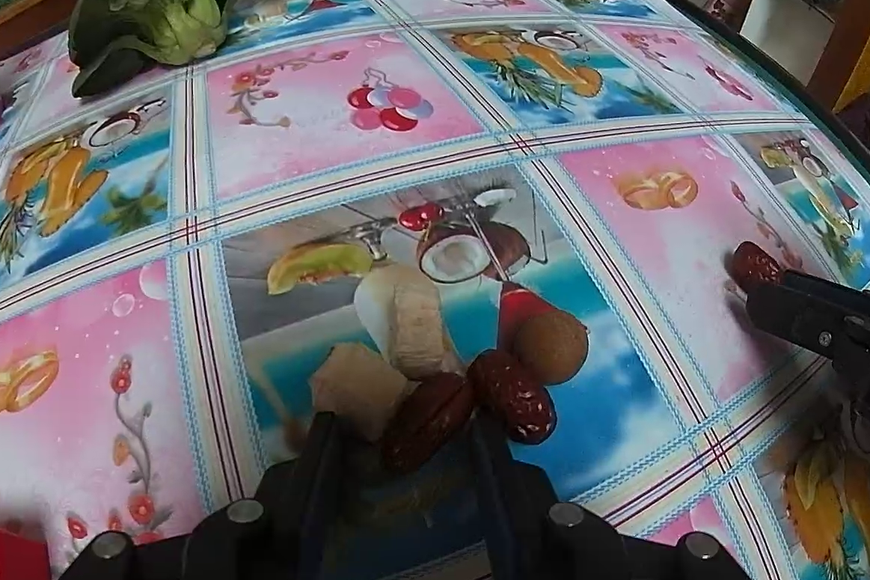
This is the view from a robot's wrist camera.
Looking at this picture, how long is the dark red date seen at [509, 391]?
[A] 6.7 cm [B] 4.3 cm [C] 2.8 cm
Answer: [C] 2.8 cm
Find the depth of the brown round fruit seen at [550, 343].
[A] 7.6 cm [B] 12.9 cm [C] 21.9 cm
Answer: [B] 12.9 cm
What is the depth value of the dark red date seen at [509, 391]?
[A] 5.3 cm [B] 2.5 cm [C] 23.3 cm [D] 11.1 cm
Answer: [D] 11.1 cm
